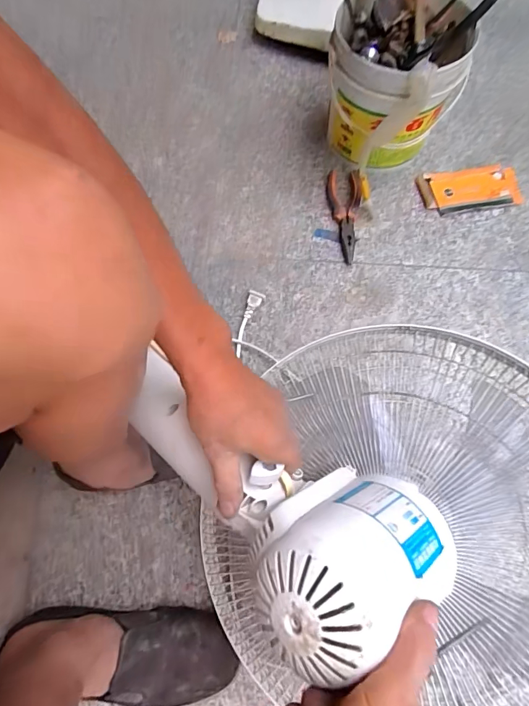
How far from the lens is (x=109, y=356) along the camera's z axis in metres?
0.182

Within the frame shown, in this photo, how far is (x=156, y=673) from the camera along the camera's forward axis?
1.443 ft

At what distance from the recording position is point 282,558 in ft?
0.856

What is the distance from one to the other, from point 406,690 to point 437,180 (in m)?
0.694

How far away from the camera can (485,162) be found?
2.325 ft

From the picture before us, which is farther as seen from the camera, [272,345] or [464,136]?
[464,136]

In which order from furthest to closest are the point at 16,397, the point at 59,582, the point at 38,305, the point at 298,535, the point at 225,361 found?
the point at 59,582 → the point at 225,361 → the point at 298,535 → the point at 16,397 → the point at 38,305

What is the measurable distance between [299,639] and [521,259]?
642 millimetres

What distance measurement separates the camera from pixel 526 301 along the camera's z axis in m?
0.627

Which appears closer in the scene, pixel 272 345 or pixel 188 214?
pixel 272 345

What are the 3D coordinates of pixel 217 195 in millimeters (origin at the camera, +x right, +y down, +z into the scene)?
(-82, -272, 716)

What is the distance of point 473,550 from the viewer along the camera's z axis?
1.396 ft

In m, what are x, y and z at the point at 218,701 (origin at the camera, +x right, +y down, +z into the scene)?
(-0.053, 0.401, 0.476)

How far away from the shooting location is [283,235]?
68.7 centimetres

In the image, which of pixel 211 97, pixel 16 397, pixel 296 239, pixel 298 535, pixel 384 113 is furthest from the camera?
pixel 211 97

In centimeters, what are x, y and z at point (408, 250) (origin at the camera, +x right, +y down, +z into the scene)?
(23.1, -16.5, 66.7)

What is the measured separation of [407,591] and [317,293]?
45.9 centimetres

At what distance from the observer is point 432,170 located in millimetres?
718

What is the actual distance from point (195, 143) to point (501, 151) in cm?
53.9

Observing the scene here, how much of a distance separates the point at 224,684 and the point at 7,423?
0.426 metres

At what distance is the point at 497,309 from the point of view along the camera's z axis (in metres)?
0.626

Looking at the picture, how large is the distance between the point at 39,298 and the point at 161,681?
48.0cm

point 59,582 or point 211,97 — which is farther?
point 211,97
